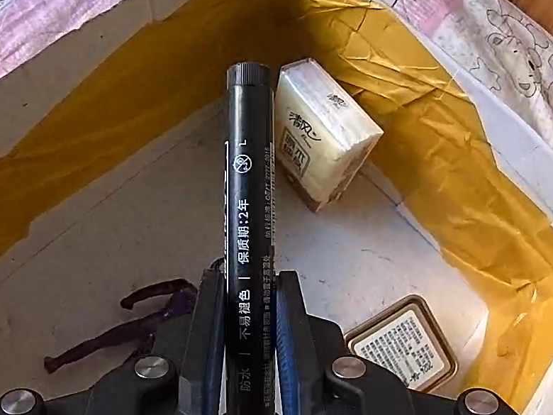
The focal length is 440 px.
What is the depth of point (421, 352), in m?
0.176
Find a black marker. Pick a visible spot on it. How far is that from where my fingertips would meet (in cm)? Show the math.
Where the fingertips would meet: pixel (251, 290), depth ≈ 12.9 cm
Black marker: pixel (249, 225), depth ≈ 11.5 cm
Ahead = object depth - fingertip depth = 11.5 - 12.9 = -1.4 cm
Right of the fingertips ≈ -0.1 cm
Down from the fingertips ≈ -2.2 cm
Total distance = √(ahead² + right² + down²) = √((-1.4)² + (-0.1)² + (-2.2)²) = 2.6 cm
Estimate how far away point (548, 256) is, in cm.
17.2
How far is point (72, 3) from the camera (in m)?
0.324
